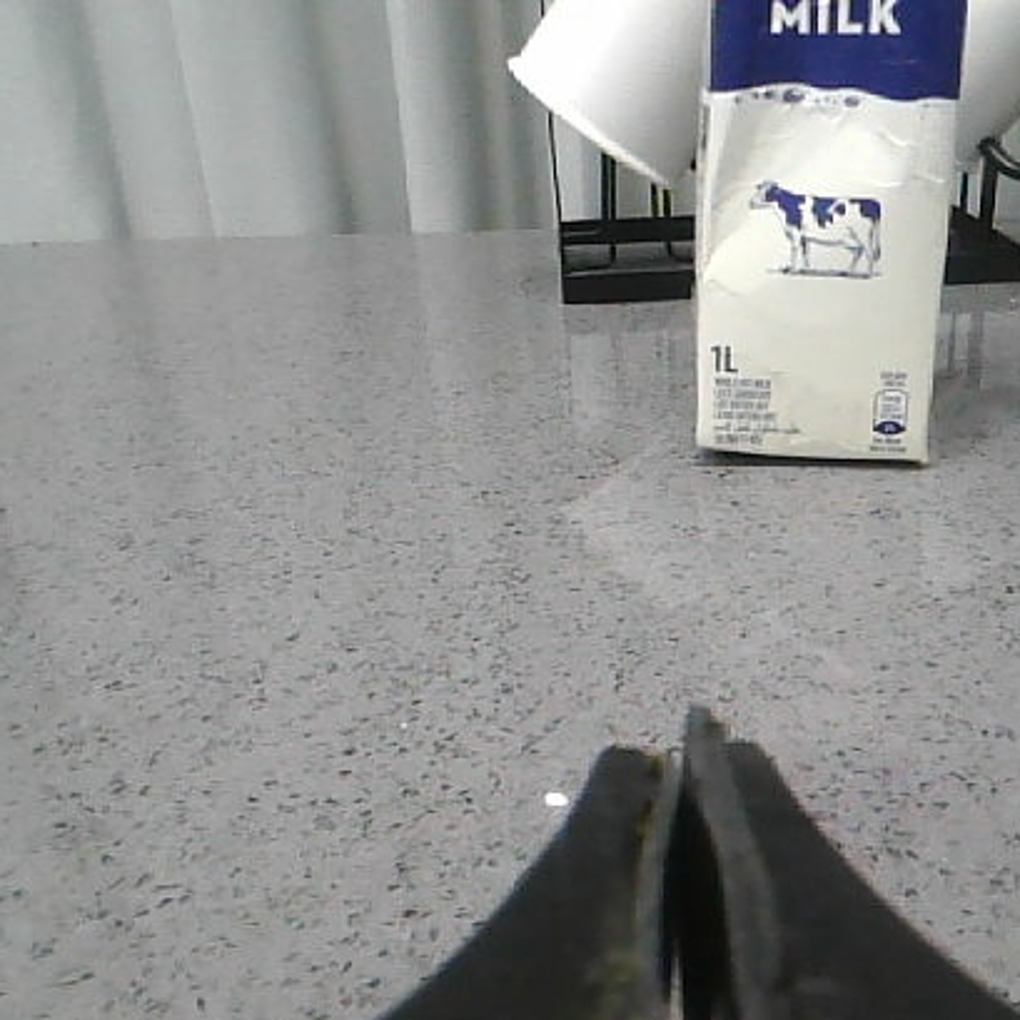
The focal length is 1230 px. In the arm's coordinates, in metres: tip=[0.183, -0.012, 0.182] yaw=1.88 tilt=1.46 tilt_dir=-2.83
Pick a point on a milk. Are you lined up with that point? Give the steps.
Milk: at (829, 98)
Spot straight below the gripper: below the picture
Offset right in the picture ≈ 0.046 m
Offset up in the picture ≈ 0.272 m
Picture right, in the arm's axes = (cos(yaw), sin(yaw)) = (cos(1.88), sin(1.88)) = (-0.304, 0.953)
Picture up, in the arm's axes = (-sin(yaw), cos(yaw)) = (-0.953, -0.304)
Move = offset right × picture right + offset up × picture up = 0.046 × (-0.304, 0.953) + 0.272 × (-0.953, -0.304) = (-0.273, -0.039) m
Goal = tip + move = (0.183, -0.012) + (-0.273, -0.039) = (-0.090, -0.051) m
Length of the move = √((-0.273)² + (-0.039)²) = 0.276 m
Lined up (within 0.02 m)? 0.276 ≥ 0.02, so no
